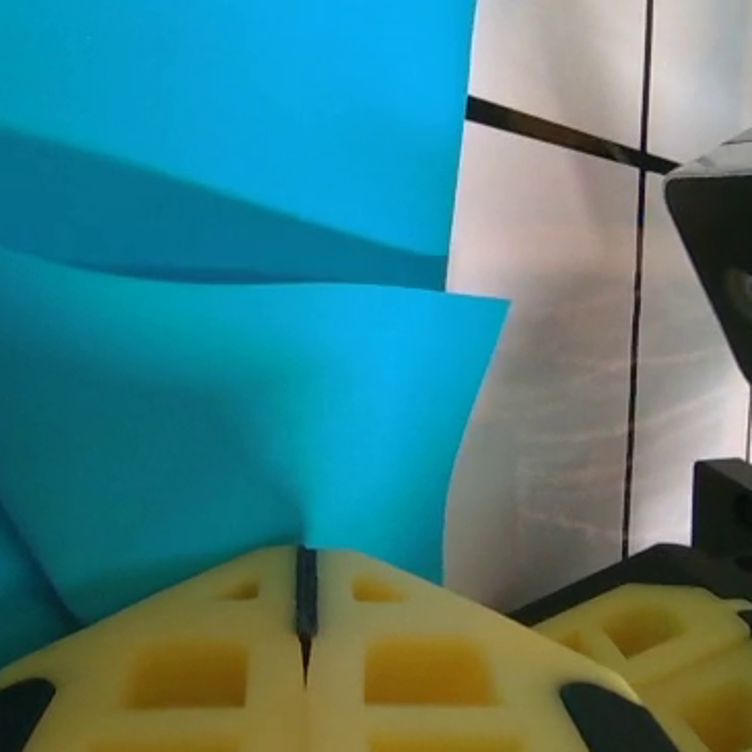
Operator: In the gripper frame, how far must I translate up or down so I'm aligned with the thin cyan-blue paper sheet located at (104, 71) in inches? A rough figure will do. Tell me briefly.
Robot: 2in up relative to the gripper axis.
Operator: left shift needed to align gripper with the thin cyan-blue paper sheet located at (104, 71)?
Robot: yes
